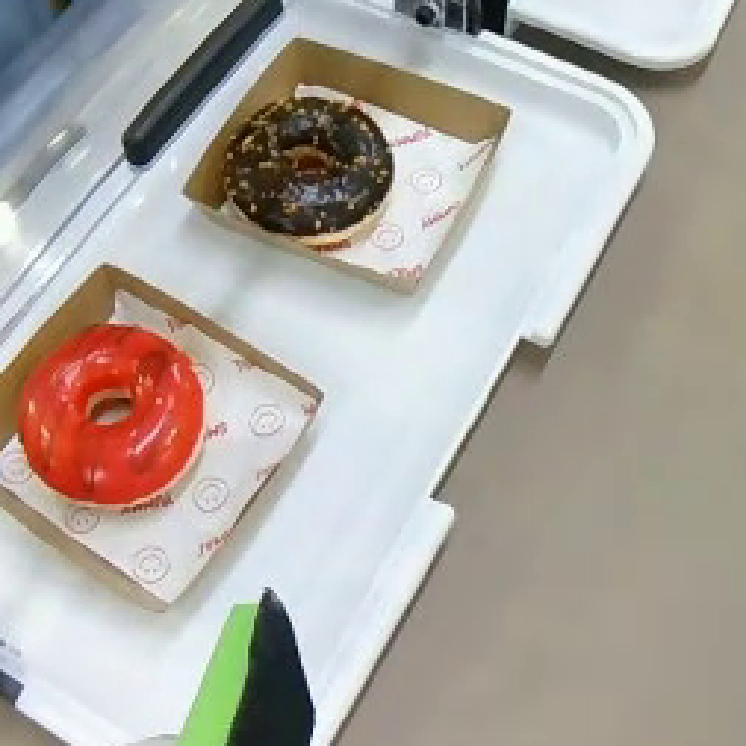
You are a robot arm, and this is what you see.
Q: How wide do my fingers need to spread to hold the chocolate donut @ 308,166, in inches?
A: 3.5in.
